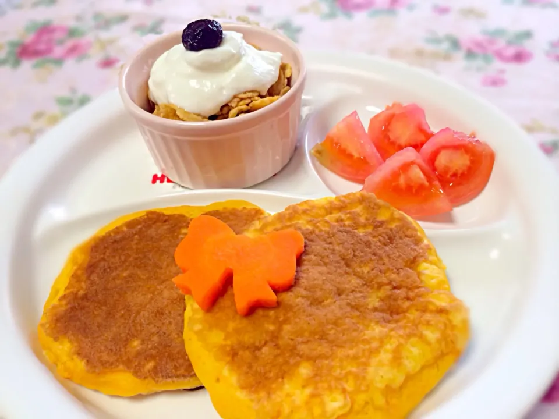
- shallower of the carrot bow garnish and the tomato wedge located at (409, 185): the carrot bow garnish
- the dark raisin on yogurt camera range: 12 inches
- the granola cereal/the point at (152, 342) closer to camera: the point at (152, 342)
- the pancake located at (127, 304) depth: 11 inches
